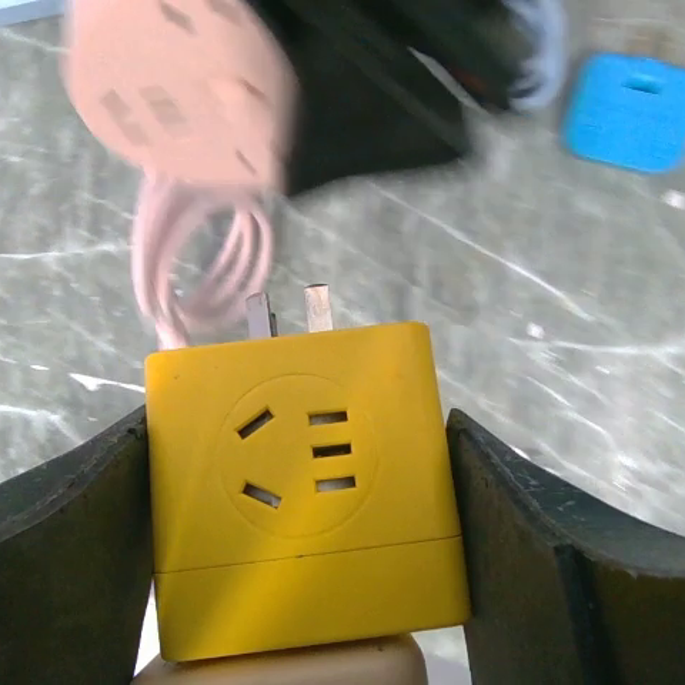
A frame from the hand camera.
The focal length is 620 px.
1. What's the yellow cube adapter's width?
Around 2.2 in
